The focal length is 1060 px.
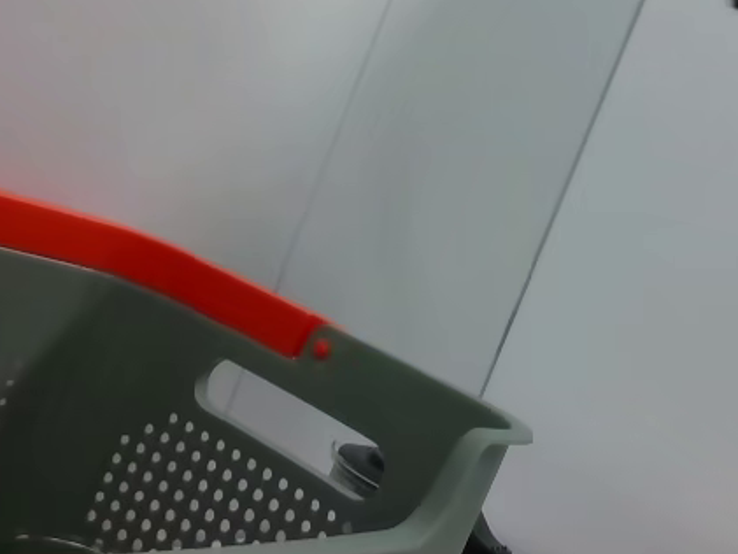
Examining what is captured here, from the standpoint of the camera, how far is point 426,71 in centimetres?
72.0

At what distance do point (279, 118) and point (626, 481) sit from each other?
0.497 meters

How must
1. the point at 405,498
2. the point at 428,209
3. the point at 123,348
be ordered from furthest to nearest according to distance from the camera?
1. the point at 428,209
2. the point at 123,348
3. the point at 405,498

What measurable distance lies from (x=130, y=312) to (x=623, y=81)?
1.906ft

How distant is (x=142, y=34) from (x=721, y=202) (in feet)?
1.851

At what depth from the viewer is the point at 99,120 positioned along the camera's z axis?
52.2cm

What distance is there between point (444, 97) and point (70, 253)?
0.329 m

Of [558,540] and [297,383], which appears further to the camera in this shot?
[558,540]

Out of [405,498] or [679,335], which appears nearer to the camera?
[405,498]

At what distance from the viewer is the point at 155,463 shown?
1.685 feet

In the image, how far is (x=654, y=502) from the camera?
92.1 centimetres

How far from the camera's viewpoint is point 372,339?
0.800m

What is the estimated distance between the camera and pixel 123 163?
0.544 metres

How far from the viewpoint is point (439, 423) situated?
442mm

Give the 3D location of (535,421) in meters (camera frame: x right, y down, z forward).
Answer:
(0.152, 0.133, 0.977)

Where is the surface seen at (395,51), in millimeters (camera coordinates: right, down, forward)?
(17, -145, 684)

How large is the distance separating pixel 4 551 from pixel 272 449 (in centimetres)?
13.6

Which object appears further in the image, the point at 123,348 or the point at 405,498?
the point at 123,348

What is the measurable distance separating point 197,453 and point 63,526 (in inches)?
2.91

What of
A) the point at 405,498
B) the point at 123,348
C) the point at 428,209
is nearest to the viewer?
the point at 405,498

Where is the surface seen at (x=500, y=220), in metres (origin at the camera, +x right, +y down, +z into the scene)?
(0.110, -0.048, 0.892)

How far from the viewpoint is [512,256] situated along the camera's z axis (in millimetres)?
939

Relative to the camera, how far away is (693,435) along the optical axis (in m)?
0.908
